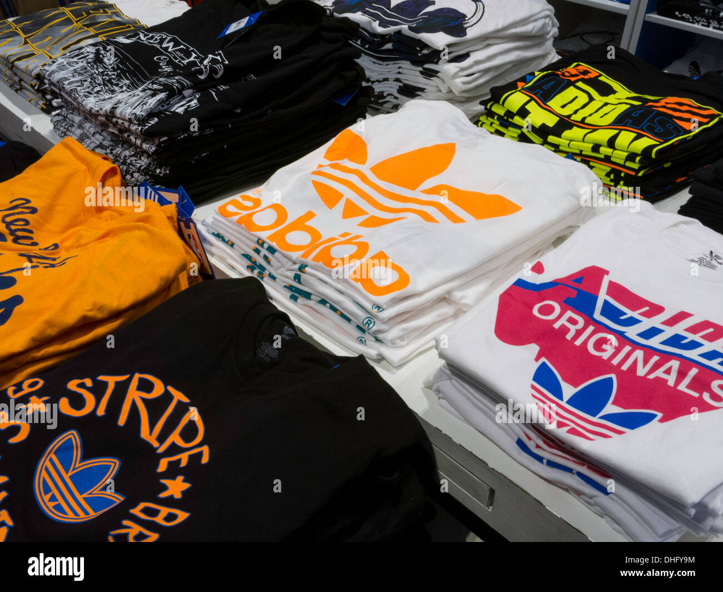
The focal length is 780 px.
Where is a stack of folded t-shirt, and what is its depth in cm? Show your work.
Pixel: (397, 225)
Edges: (227, 263), (594, 179)
Size in pixels = √((594 − 227)² + (263 − 179)²) = 376 px
Physical size ≈ 38.0 cm
Depth = focal length × physical size / size in pixels = 780 × 38.0 / 376 = 78.8 cm
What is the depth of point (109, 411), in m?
0.656
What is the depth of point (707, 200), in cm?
81.5
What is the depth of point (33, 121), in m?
1.104
